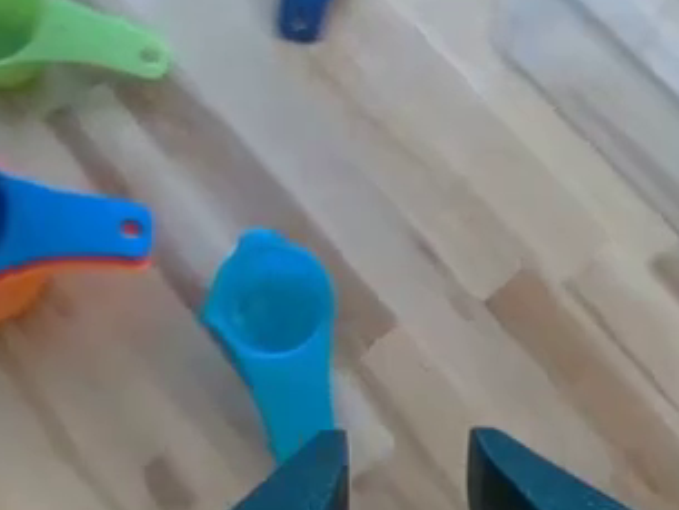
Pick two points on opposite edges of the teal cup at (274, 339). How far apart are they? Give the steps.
True span ≈ 5.7 cm
Edge pixels: (233, 362), (332, 310)
Span in pixels = √((332 − 233)² + (362 − 310)²) = 112 px
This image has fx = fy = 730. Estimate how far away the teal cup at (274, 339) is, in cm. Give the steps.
Distance from the camera = focal length × true span ÷ span in pixels = 730 × 5.7 ÷ 112 = 37.2 cm
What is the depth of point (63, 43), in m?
0.409
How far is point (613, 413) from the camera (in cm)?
39.7
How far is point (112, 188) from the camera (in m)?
0.421
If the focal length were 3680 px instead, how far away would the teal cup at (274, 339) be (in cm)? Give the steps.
Distance from the camera = focal length × true span ÷ span in pixels = 3680 × 5.7 ÷ 112 = 187.3 cm
